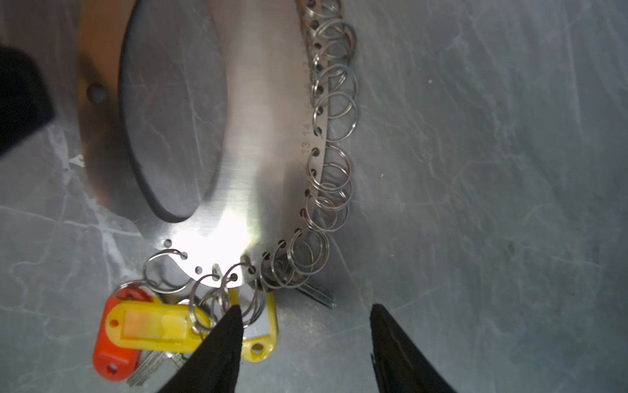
**In the direction the gripper is pointing, how far off is the yellow tag seen at (x=153, y=326) in millimetres?**
~9 mm

**Give me the depth of the red-tagged key seen at (x=114, y=361). In millimetres, please.**
~111 mm

**Please say whether the red-tagged key seen at (x=114, y=361) lies to the right of the robot's hand.**
no

**Relative to the claw's center line in the wrist camera, how far up or down is the red-tagged key seen at (x=114, y=361) in millimetres?**
down 35 mm

**Where does the yellow tag seen at (x=153, y=326) lie vertically with respect to the gripper's line of approach, according to the wrist camera in millimetres?**
down 19 mm

